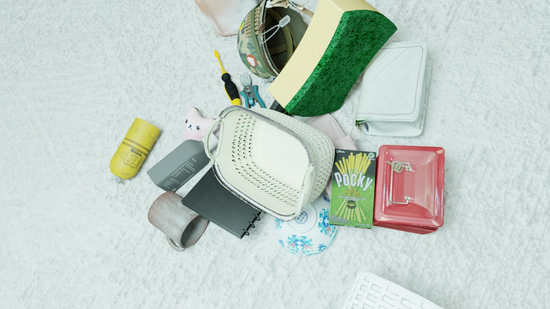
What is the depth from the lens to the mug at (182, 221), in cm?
88.9
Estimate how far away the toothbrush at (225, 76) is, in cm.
101.9
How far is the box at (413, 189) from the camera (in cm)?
78.0
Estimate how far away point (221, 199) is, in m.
0.87
